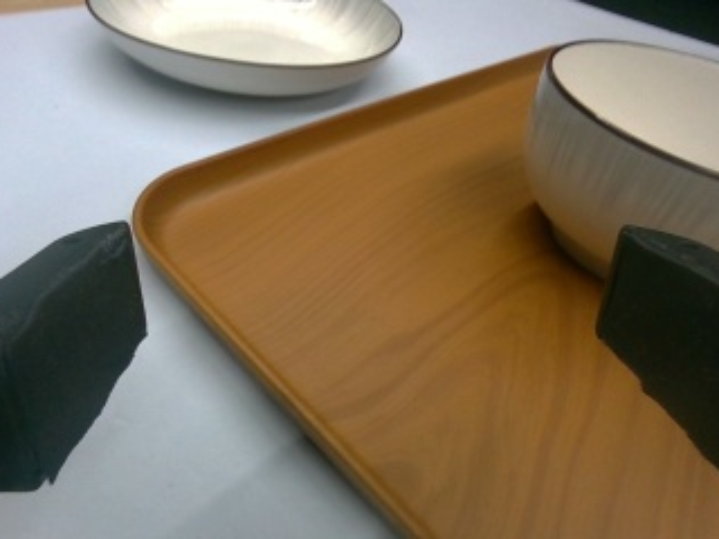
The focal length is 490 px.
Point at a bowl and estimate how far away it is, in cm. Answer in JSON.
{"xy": [255, 48], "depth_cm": 31.4}
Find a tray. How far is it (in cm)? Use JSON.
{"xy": [349, 241], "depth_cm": 18.8}
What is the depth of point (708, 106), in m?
0.203
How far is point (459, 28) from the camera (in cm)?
41.8
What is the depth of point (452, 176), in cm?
23.2
